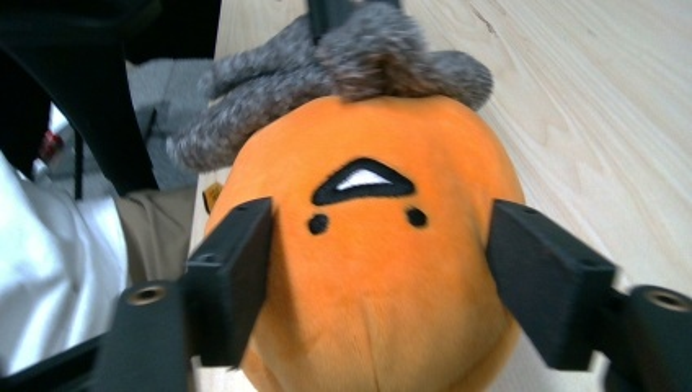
I wonder if the orange plush near (368, 278) is further away from the camera than pixel (558, 152).
[1] No [2] Yes
Answer: 1
How far into the scene is pixel (221, 46), counting from the camera?
[1] 353mm [2] 1372mm [3] 696mm
Answer: 1
Along the viewing direction, how far away is pixel (492, 348)?
[1] 158mm [2] 91mm
Answer: 2
140mm — is pixel (211, 288) closer than that to the camera?
[1] Yes [2] No
Answer: 1
